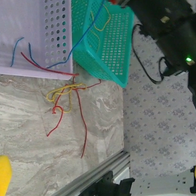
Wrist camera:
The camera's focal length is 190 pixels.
Should the end effector go left or right so it's aligned with the lavender basket at [56, 29]? Answer: left
Along the line the hand is pointing, how far ahead of the fingertips does the lavender basket at [56, 29] lie? Answer: 0.344 meters
Please tell me how far I should go up or down in the gripper frame to center on the lavender basket at [56, 29]. Answer: up by 0.031 meters
